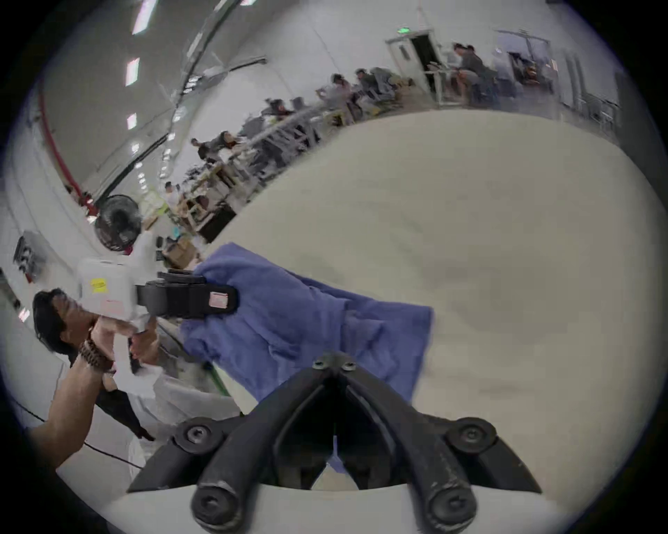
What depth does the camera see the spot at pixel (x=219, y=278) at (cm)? 28.5 cm.
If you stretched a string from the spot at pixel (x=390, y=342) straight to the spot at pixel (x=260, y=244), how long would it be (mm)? 455 mm.
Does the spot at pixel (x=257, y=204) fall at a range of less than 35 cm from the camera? No.
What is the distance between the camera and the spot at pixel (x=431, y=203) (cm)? 36.3 cm.
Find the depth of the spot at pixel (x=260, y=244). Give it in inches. 21.7 in.
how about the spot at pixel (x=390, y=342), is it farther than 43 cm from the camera No.
